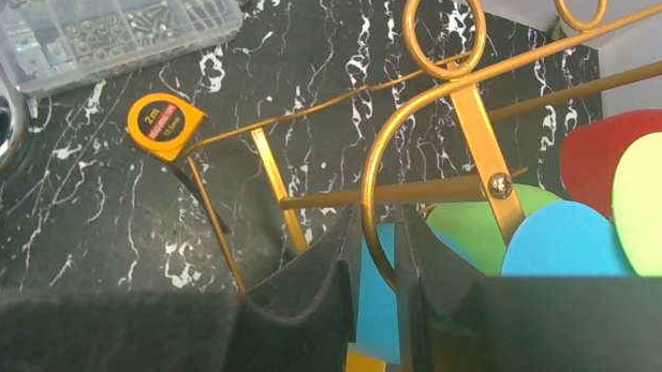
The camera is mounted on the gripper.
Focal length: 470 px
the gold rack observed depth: 17 centimetres
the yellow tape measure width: 6 centimetres
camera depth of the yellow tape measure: 43 centimetres
